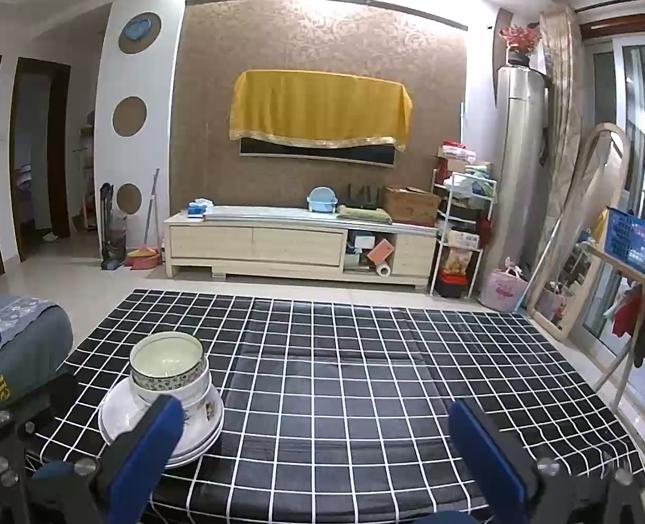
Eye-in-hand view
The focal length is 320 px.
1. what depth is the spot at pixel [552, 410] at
About 47.1 centimetres from the camera.
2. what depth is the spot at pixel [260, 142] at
About 207.8 centimetres from the camera.
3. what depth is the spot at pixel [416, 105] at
About 206.1 centimetres from the camera.
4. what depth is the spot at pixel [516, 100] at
About 170.1 centimetres from the camera.
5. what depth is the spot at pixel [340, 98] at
About 199.2 centimetres from the camera.
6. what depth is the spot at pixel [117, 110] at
About 187.9 centimetres from the camera.
